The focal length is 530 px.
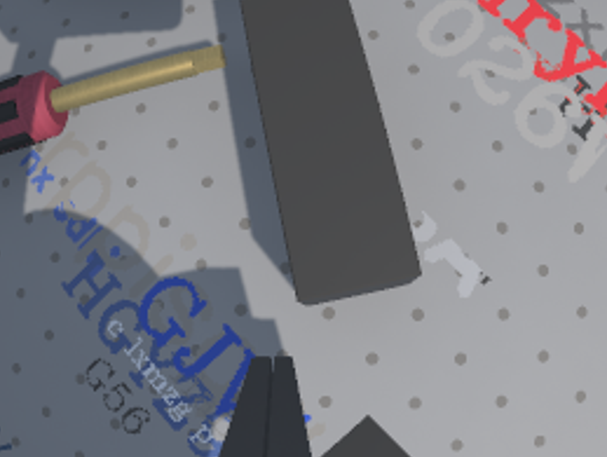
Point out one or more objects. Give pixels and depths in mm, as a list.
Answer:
- block [326,146]: 137 mm
- screwdriver [45,106]: 161 mm

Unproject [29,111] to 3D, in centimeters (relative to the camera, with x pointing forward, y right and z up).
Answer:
(15.8, -9.2, 3.9)

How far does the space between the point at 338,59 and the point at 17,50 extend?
14.1cm

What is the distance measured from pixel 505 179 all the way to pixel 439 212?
25 mm

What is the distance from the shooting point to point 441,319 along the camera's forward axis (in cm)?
15.7

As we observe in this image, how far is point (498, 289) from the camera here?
0.516ft

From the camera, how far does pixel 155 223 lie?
6.74 inches

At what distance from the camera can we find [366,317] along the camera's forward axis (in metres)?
0.160

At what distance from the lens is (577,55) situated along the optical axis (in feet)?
0.554

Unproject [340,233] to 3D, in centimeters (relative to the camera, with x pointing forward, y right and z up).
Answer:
(13.3, 0.9, -0.1)

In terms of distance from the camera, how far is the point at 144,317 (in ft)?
0.544

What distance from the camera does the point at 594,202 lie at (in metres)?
0.159

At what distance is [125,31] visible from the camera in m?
0.187
